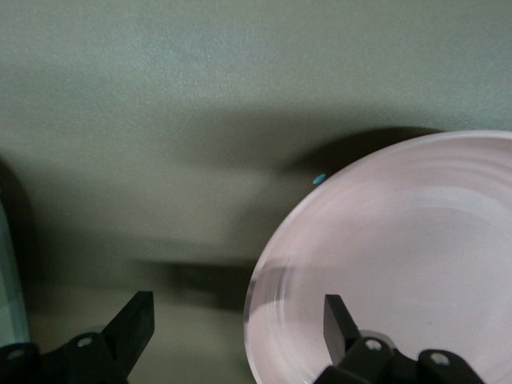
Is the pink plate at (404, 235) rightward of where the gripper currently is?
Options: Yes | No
Yes
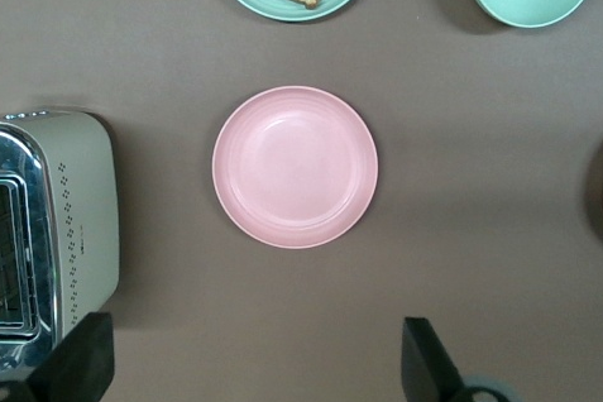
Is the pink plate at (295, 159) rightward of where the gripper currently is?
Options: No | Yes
Yes
